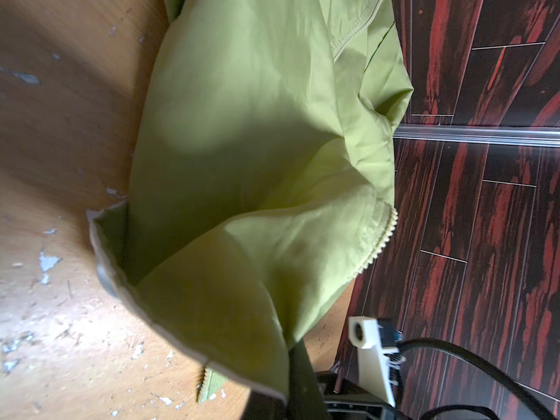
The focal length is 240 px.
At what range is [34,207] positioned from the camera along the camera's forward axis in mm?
98

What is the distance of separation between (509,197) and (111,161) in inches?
34.28

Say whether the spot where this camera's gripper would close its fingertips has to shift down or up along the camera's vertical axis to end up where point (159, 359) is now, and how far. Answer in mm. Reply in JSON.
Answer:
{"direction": "down", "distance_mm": 45}

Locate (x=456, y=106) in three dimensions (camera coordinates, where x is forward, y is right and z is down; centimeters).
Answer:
(64.3, 48.2, -26.3)

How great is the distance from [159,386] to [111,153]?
0.499 ft

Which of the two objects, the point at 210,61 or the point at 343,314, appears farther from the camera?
the point at 343,314

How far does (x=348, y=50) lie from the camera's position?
254mm

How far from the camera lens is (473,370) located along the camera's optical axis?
56.7cm

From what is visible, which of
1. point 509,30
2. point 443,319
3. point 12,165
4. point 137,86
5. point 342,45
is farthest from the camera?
point 443,319

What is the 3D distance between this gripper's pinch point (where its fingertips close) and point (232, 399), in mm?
212

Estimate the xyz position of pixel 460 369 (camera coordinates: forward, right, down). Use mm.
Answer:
(579, 452, 374)

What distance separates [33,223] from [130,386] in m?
0.111

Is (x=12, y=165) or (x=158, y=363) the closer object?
(x=12, y=165)

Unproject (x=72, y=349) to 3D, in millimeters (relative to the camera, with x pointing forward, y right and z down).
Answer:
(118, -104, 65)

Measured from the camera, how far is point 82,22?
0.101 m

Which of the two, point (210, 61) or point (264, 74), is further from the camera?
point (264, 74)

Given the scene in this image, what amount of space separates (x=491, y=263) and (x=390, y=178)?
52.0 centimetres

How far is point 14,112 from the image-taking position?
0.295 feet

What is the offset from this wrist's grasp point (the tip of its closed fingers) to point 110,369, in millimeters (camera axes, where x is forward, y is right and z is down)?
(43, -98, 34)

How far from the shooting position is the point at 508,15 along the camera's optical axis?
41.5 cm

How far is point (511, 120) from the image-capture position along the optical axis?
626 mm

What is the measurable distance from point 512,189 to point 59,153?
2.942 ft

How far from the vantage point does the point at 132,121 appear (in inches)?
4.84

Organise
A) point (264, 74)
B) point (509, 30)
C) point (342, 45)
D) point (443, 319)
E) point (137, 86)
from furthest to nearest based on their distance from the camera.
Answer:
point (443, 319) > point (509, 30) > point (342, 45) > point (264, 74) > point (137, 86)

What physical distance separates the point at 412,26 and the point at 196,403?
2.241 feet

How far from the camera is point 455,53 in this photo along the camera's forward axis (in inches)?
20.01

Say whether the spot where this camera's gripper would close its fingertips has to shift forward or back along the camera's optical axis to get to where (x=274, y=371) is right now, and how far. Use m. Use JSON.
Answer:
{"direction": "back", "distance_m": 0.023}
